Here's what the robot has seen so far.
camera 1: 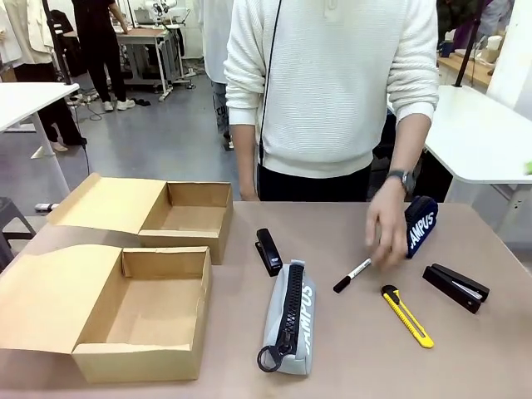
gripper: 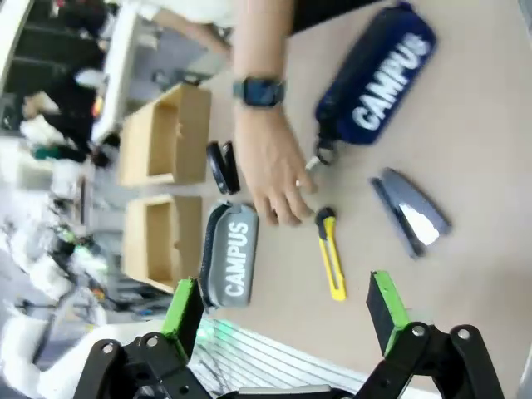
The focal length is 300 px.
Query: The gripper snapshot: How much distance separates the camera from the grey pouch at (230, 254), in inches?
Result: ~23 inches
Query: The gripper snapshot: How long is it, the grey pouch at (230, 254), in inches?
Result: ~8 inches
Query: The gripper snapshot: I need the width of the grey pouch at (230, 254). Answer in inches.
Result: ~4 inches
